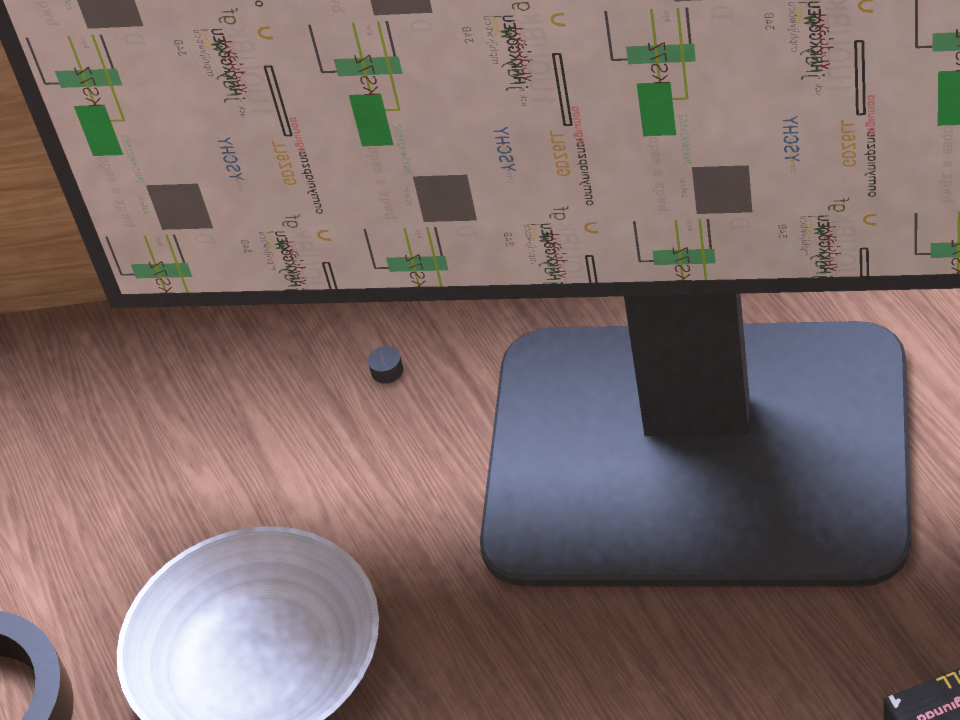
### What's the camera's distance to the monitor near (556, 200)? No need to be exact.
1030 mm.

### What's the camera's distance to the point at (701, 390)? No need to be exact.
1143 mm.

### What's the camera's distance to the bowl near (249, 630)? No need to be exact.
1141 mm.

